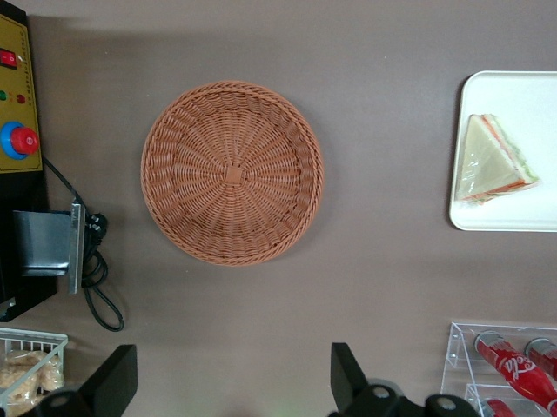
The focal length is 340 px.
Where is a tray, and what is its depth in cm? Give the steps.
Pixel: (522, 95)
Edges: (502, 70), (502, 231)
Size in pixels = 231 - 70 = 161 px
Real size ≈ 27.2 cm
Depth = focal length · real size / size in pixels = 340 · 27.2 / 161 = 57.4 cm
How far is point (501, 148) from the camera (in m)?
0.506
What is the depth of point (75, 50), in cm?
56.2
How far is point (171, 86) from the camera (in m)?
0.568
